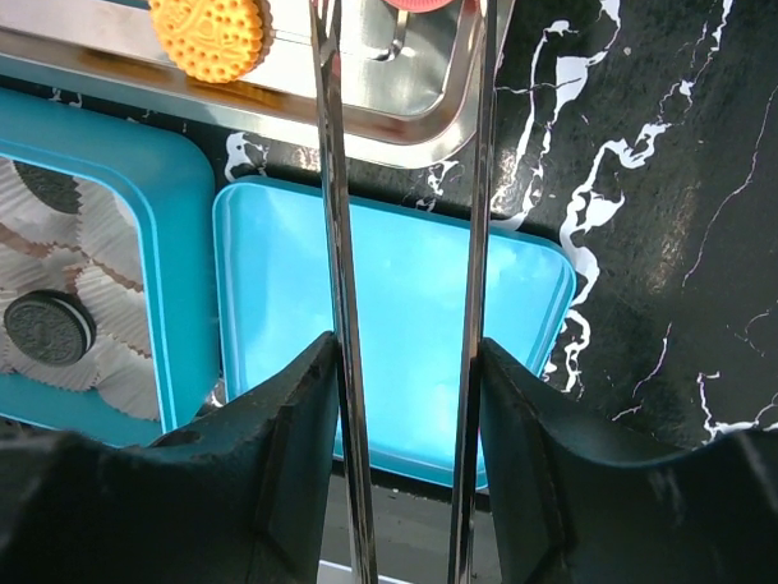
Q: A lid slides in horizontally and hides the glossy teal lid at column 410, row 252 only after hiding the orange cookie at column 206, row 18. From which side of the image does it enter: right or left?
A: Left.
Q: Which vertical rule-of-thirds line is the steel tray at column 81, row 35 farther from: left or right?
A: Right.
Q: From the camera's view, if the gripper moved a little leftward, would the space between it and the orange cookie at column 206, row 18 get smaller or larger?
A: Smaller.
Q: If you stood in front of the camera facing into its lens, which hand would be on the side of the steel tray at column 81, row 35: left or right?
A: Right.
